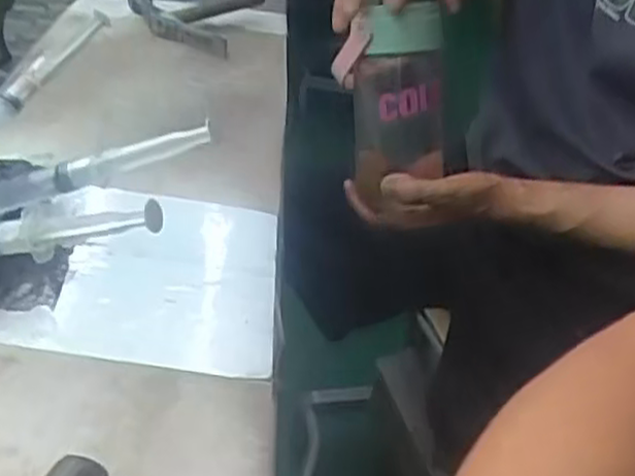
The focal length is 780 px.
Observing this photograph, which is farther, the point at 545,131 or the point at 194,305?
the point at 545,131

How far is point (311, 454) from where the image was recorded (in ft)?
3.865

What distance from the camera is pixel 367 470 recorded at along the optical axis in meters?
1.194

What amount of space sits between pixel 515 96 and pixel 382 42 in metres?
0.214

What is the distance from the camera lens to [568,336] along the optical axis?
29.76 inches

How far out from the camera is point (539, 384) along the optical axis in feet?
1.121

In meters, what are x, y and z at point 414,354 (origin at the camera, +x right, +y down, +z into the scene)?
(0.156, 0.187, 1.251)

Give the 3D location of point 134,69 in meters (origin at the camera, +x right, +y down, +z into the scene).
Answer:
(-0.184, -0.170, 0.781)

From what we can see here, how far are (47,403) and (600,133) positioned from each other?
60.5 cm

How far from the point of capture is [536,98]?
826mm

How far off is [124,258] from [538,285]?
1.362 feet

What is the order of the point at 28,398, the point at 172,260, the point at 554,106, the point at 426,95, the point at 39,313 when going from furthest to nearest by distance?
the point at 554,106 → the point at 426,95 → the point at 172,260 → the point at 39,313 → the point at 28,398

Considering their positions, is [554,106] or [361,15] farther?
[554,106]

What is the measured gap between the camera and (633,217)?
708 millimetres

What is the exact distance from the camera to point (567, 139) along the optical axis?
89.5cm

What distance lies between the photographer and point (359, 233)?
0.875 m

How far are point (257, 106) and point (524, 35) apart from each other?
286 mm

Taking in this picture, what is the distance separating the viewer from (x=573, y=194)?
706 mm

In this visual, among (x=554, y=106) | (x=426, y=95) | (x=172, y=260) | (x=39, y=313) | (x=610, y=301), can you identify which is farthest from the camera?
(x=554, y=106)

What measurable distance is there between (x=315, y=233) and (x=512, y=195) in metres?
0.260

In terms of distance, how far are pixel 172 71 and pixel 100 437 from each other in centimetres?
50.8

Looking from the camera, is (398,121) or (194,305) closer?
(194,305)

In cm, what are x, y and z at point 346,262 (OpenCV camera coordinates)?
(3.4, 2.8, 90.6)
